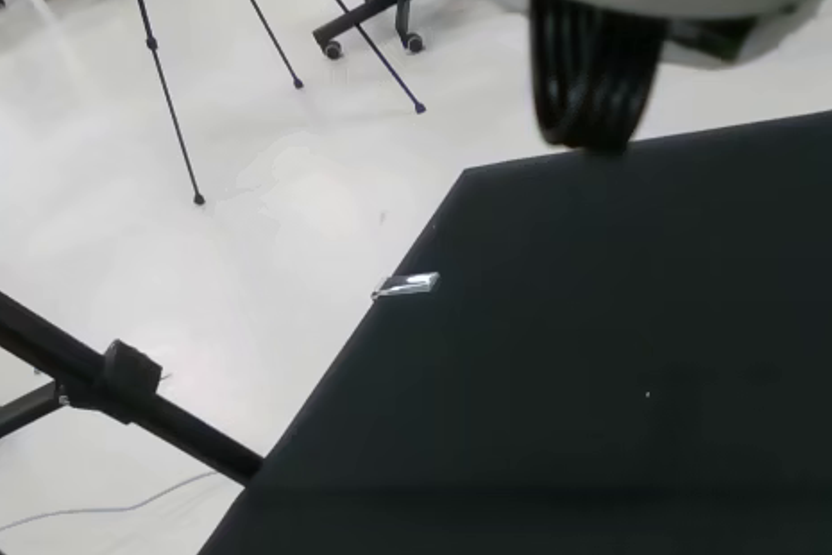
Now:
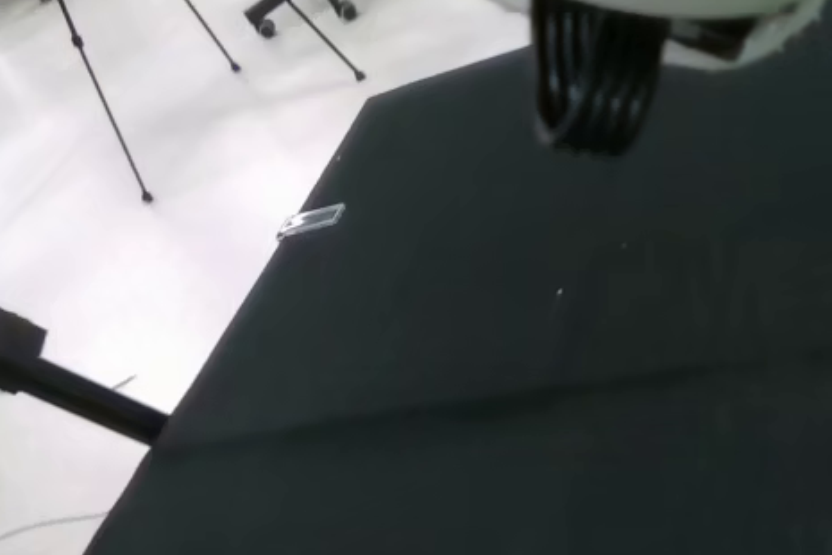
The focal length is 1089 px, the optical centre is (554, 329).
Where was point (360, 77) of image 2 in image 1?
[420, 110]
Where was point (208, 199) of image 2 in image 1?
[259, 210]
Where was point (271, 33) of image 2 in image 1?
[337, 54]
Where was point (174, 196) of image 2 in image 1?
[229, 204]
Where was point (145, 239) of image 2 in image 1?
[193, 241]
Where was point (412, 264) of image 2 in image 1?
[503, 343]
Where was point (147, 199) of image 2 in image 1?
[199, 202]
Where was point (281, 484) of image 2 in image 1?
[371, 543]
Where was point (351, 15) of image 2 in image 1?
[417, 47]
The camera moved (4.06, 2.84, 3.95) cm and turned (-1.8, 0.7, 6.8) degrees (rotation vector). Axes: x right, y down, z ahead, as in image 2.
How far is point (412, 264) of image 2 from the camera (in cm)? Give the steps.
In image 1: (503, 343)
Lens distortion: small
Without the rotation = (503, 343) rotated by (1.8, -0.7, -6.8) degrees = (490, 316)
Parallax in x = 490 - 412 = 78 px
Pixels from centre = 490 - 554 = -64 px
Depth = (focal length * move right - pixels from centre * move ahead) / parallax = (1089 * 4.06 - (-64) * 3.95) / 78 = (4421.34 - (-252.8)) / 78 = 4674.14 / 78 = 59.9 cm
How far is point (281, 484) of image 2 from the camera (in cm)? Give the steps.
In image 1: (371, 543)
Lens distortion: small
Without the rotation = (371, 543) rotated by (1.8, -0.7, -6.8) degrees = (383, 529)
Parallax in x = 383 - 281 = 102 px
Pixels from centre = 383 - 554 = -171 px
Depth = (focal length * move right - pixels from centre * move ahead) / parallax = (1089 * 4.06 - (-171) * 3.95) / 102 = (4421.34 - (-675.45)) / 102 = 5096.79 / 102 = 50.0 cm
